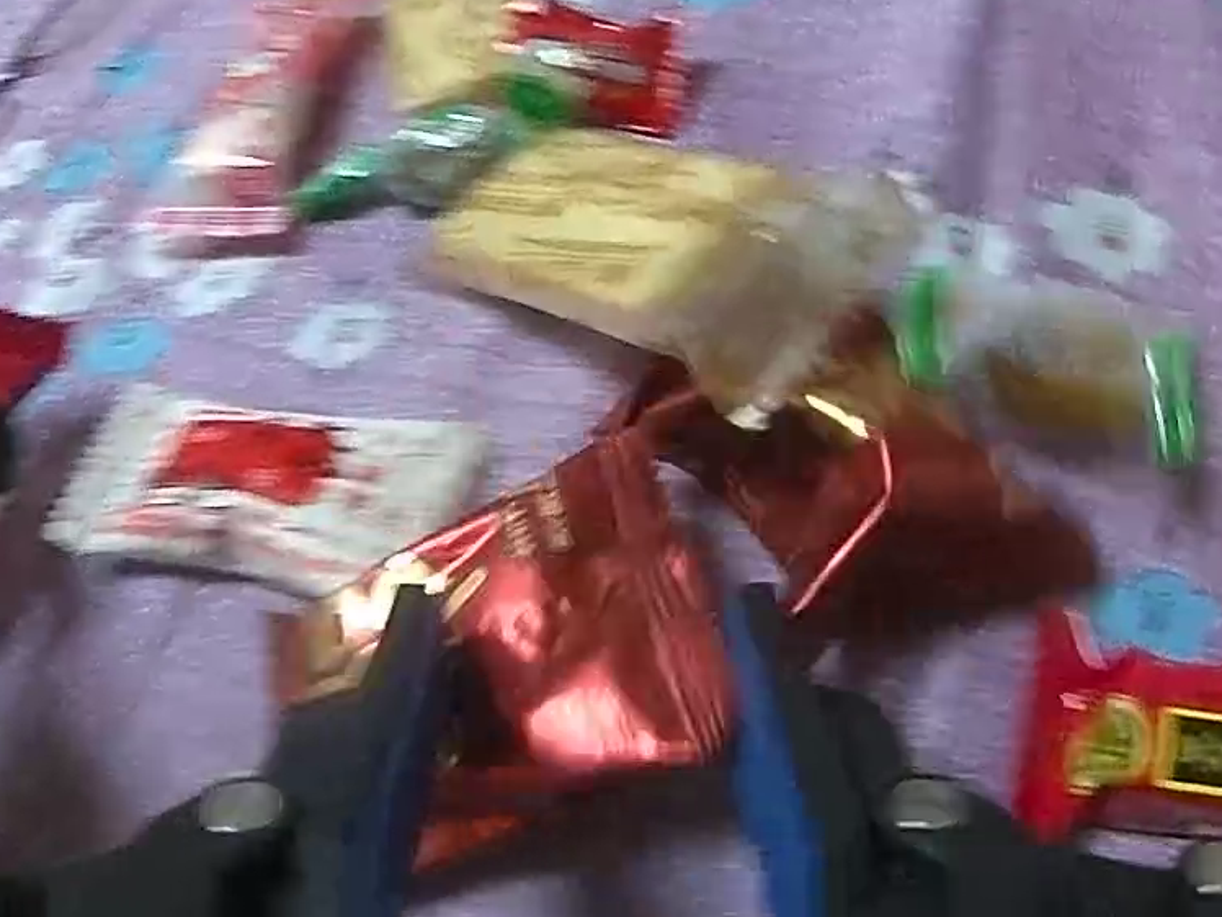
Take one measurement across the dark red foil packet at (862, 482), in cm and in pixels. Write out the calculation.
Physical span ≈ 3.1 cm
Edges: (780, 563), (943, 404)
Apparent span = √((943 − 780)² + (563 − 404)²) = 228 px
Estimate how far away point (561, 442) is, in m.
0.171
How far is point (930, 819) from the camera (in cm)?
7.4
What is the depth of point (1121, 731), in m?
0.106
